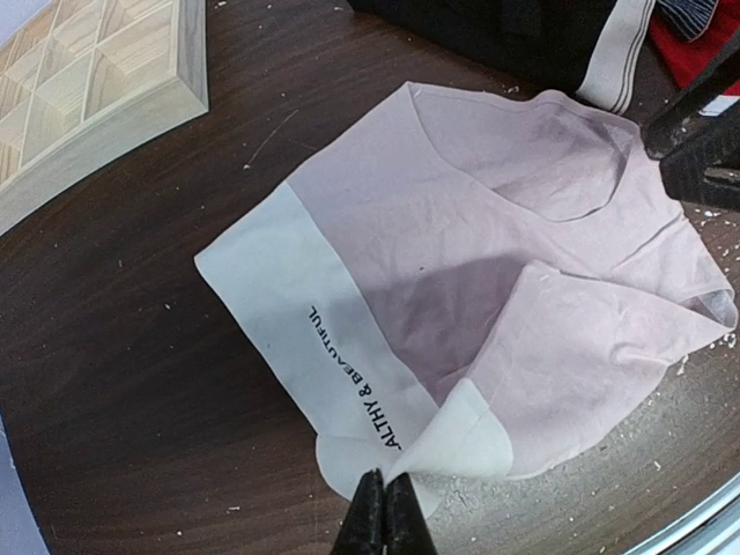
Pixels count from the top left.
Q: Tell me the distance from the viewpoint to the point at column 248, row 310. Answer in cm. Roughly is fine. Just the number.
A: 22
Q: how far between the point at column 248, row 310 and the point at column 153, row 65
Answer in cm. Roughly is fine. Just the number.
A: 24
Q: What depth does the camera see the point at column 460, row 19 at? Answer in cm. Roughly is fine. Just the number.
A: 22
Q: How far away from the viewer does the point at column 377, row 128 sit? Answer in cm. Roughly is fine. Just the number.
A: 23
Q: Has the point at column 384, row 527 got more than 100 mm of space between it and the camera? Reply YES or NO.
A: NO
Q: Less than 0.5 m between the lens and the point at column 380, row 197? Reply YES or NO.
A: YES
